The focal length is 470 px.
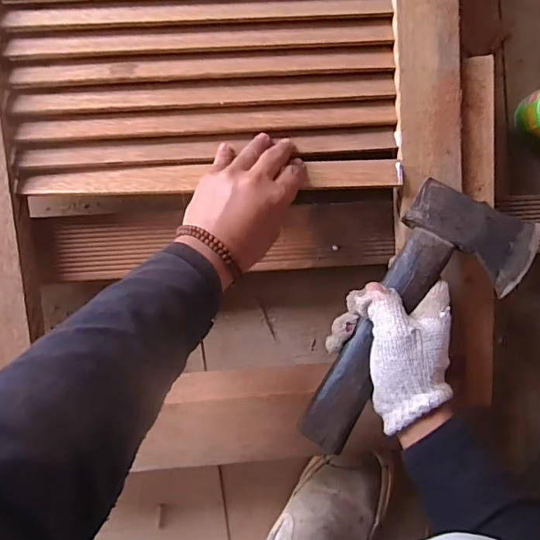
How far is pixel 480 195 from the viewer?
1.588 feet

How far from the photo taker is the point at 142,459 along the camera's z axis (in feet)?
1.586

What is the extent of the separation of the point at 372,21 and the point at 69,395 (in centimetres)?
43.7

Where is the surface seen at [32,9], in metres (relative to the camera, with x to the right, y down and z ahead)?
(-0.224, -0.245, 0.473)

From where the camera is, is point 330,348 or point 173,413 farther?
point 173,413

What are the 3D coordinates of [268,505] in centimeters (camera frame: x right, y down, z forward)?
(-0.2, 28.8, 56.0)

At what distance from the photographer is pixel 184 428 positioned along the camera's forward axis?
486mm

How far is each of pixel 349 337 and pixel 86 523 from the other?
255 mm

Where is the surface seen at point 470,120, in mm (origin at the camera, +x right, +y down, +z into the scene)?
(204, -152, 484)

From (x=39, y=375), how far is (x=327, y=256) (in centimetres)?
31.9

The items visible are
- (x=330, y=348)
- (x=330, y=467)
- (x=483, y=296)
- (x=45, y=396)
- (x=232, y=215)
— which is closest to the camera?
(x=45, y=396)

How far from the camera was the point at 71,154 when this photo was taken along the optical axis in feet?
1.579

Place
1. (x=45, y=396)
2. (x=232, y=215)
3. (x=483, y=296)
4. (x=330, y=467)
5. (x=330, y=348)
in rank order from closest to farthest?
(x=45, y=396) → (x=232, y=215) → (x=330, y=348) → (x=483, y=296) → (x=330, y=467)

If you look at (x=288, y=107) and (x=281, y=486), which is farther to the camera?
(x=281, y=486)

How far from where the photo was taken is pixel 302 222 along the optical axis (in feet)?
1.679

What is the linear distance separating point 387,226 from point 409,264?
0.305 ft

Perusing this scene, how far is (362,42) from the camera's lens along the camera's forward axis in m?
0.481

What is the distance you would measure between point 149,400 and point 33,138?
0.988 ft

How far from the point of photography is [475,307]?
0.482 meters

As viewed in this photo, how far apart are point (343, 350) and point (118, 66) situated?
34.7 centimetres

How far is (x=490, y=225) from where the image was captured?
1.380 ft

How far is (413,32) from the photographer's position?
1.524 ft

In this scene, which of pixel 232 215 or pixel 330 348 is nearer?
pixel 232 215
